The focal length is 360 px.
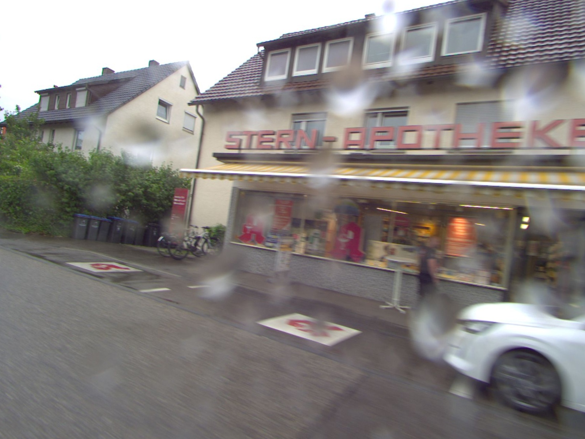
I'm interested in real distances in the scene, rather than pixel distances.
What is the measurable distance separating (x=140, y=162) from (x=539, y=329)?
16.7 metres

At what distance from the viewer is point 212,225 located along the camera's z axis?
14.5 meters

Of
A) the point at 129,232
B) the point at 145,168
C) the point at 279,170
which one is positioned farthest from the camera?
the point at 145,168

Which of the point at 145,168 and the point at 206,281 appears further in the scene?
the point at 145,168

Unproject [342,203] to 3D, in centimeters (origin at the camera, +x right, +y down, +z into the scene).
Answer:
(132, -39, 950)

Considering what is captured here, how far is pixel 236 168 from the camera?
10.00 m

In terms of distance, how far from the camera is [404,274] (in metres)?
8.48

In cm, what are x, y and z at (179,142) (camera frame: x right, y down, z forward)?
(-726, -473, 2328)

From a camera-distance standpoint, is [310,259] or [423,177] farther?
[310,259]

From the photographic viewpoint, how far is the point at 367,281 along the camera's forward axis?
892 centimetres

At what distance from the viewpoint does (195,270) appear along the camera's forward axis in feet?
32.5

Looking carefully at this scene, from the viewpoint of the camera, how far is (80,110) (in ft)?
69.1

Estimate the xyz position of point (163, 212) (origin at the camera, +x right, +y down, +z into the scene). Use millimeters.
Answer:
(-6534, -353, 18274)

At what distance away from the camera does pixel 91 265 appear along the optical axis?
8614mm

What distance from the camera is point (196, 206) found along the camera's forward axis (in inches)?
593

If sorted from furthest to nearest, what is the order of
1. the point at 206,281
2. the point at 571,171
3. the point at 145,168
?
the point at 145,168, the point at 206,281, the point at 571,171

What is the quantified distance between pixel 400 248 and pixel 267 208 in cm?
433

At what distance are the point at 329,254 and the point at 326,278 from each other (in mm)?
827

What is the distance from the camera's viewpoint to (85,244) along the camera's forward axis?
1237 cm

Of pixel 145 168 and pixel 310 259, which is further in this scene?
pixel 145 168

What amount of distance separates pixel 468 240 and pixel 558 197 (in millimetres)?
2889

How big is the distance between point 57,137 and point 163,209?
10.2 m

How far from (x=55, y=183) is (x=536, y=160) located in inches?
576
